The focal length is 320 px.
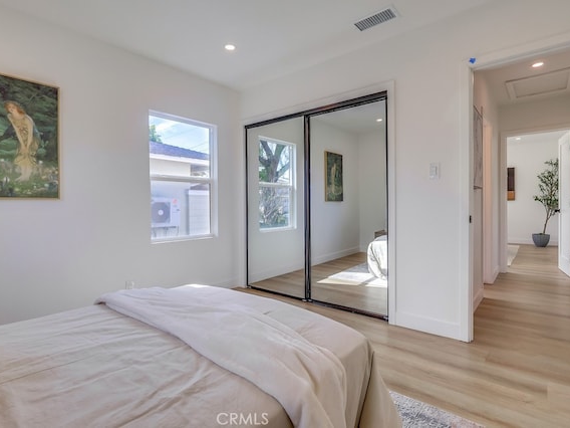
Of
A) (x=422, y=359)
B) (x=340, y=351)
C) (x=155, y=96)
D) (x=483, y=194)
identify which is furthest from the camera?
(x=483, y=194)

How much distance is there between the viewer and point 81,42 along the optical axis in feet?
9.26

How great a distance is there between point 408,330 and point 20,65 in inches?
155

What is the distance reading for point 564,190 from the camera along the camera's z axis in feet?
16.4

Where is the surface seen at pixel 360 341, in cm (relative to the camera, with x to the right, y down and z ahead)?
(32, 53, 133)

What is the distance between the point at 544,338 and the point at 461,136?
1792 mm

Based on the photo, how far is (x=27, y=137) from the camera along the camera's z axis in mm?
2507

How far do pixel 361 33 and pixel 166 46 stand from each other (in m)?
1.87

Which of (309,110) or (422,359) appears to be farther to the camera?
(309,110)

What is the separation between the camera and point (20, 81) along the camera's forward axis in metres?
2.49

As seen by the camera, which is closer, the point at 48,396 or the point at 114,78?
the point at 48,396

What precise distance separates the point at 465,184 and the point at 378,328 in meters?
1.44

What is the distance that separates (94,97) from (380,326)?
3400 mm

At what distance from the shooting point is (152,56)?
327cm

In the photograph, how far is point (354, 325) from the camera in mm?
2942

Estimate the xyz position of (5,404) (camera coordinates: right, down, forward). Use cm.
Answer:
(-78, 53, 86)

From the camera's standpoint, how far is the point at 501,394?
1.87 meters

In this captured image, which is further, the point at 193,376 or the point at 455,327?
the point at 455,327

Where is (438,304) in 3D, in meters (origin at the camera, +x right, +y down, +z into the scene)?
(1.30, 0.78, 2.73)

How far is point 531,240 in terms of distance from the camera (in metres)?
7.99

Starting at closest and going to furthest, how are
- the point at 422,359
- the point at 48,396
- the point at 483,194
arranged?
the point at 48,396 < the point at 422,359 < the point at 483,194

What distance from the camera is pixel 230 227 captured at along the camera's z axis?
13.9ft

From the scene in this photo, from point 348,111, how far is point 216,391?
3.08 meters
